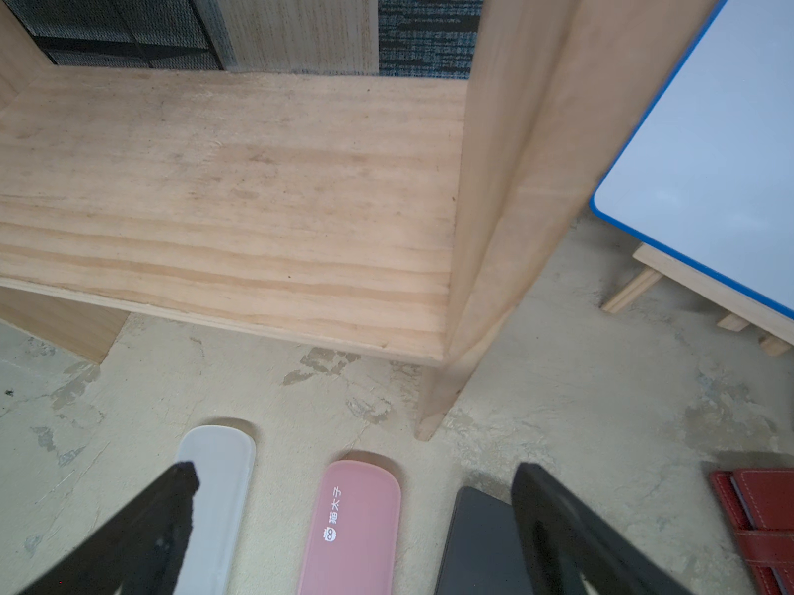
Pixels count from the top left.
[INFO] remaining TCP advance to the pink case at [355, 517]: 5.0 inches.
[INFO] Fingers up or down in cam image for the pink case: Down.
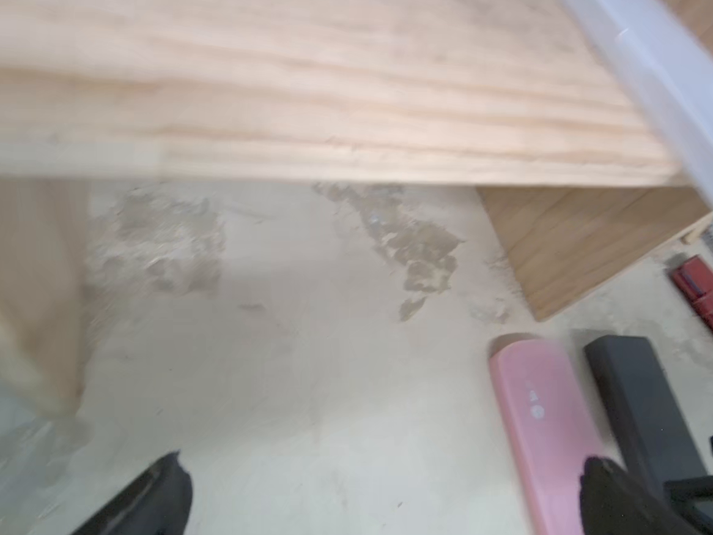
[INFO] remaining TCP advance to the pink case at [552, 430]: 6.6 inches.
